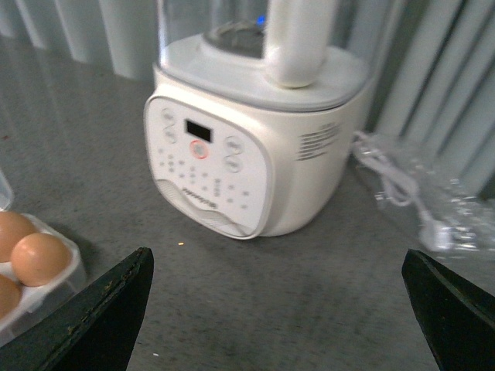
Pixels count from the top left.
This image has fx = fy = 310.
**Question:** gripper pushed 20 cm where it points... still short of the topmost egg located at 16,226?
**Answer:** No

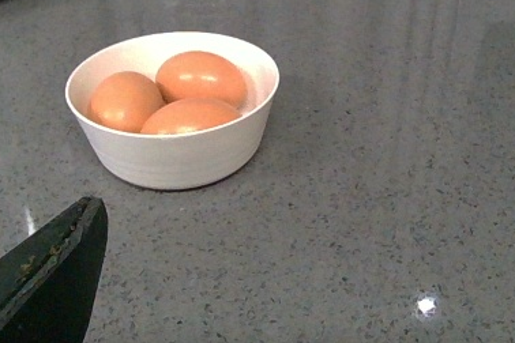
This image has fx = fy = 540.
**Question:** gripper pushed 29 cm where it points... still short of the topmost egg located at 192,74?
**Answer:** No

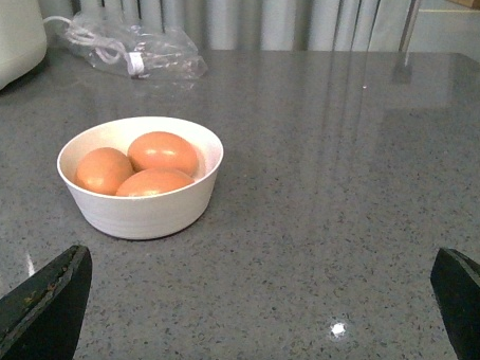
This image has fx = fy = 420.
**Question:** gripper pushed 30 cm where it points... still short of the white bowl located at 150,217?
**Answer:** No

